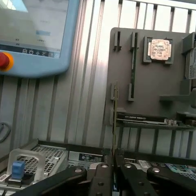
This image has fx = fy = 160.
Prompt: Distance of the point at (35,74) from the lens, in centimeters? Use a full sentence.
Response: From the lens, the point at (35,74) is about 31.7 cm away.

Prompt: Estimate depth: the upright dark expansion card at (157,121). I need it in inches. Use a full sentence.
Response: The depth of the upright dark expansion card at (157,121) is 10.9 in.

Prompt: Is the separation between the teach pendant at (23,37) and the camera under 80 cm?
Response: Yes

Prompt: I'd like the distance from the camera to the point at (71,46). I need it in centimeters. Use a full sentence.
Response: The range from the camera to the point at (71,46) is 32.3 cm.

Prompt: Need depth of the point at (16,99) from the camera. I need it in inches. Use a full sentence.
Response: Relative to the camera, the point at (16,99) sits at a depth of 14.2 in.

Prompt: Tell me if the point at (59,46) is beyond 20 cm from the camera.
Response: Yes

